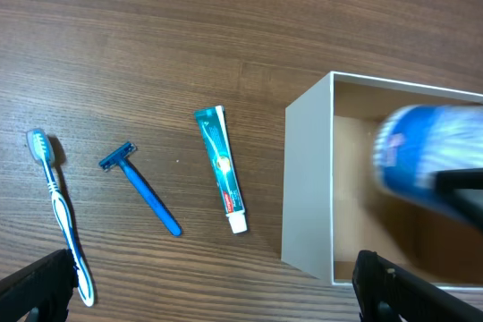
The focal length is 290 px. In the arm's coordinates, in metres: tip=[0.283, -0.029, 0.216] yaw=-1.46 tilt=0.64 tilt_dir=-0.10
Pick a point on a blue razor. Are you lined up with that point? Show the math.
Blue razor: pixel (114, 159)
Where the gripper would land if lowered straight down: (182, 227)
Error right in the image ≈ -0.073 m
Error up in the image ≈ 0.069 m
Image right, in the arm's axes = (cos(yaw), sin(yaw)) = (cos(-1.46), sin(-1.46)) = (0.111, -0.994)
Image up, in the arm's axes = (-sin(yaw), cos(yaw)) = (0.994, 0.111)
Move = error right × image right + error up × image up = -0.073 × (0.111, -0.994) + 0.069 × (0.994, 0.111) = (0.060, 0.080) m
New position = tip + move = (0.283, -0.029) + (0.060, 0.080) = (0.343, 0.051) m
Length of the move = √(0.060² + 0.080²) = 0.100 m
Lined up (within 0.02 m)? 0.100 ≥ 0.02, so no
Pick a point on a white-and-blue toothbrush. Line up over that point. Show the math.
White-and-blue toothbrush: pixel (39, 144)
Where the gripper would land if lowered straight down: (182, 227)
Error right in the image ≈ -0.144 m
Error up in the image ≈ 0.080 m
Image right, in the arm's axes = (cos(yaw), sin(yaw)) = (cos(-1.46), sin(-1.46)) = (0.111, -0.994)
Image up, in the arm's axes = (-sin(yaw), cos(yaw)) = (0.994, 0.111)
Move = error right × image right + error up × image up = -0.144 × (0.111, -0.994) + 0.080 × (0.994, 0.111) = (0.064, 0.152) m
New position = tip + move = (0.283, -0.029) + (0.064, 0.152) = (0.347, 0.123) m
Length of the move = √(0.064² + 0.152²) = 0.165 m
Lined up before moving (within 0.02 m)? 0.165 ≥ 0.02, so no
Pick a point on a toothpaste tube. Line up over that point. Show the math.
Toothpaste tube: pixel (210, 120)
Where the gripper would land if lowered straight down: (182, 227)
Error right in the image ≈ 0.029 m
Error up in the image ≈ 0.119 m
Image right, in the arm's axes = (cos(yaw), sin(yaw)) = (cos(-1.46), sin(-1.46)) = (0.111, -0.994)
Image up, in the arm's axes = (-sin(yaw), cos(yaw)) = (0.994, 0.111)
Move = error right × image right + error up × image up = 0.029 × (0.111, -0.994) + 0.119 × (0.994, 0.111) = (0.122, -0.016) m
New position = tip + move = (0.283, -0.029) + (0.122, -0.016) = (0.405, -0.045) m
Length of the move = √(0.122² + (-0.016)²) = 0.123 m
Lined up before moving (within 0.02 m)? 0.123 ≥ 0.02, so no
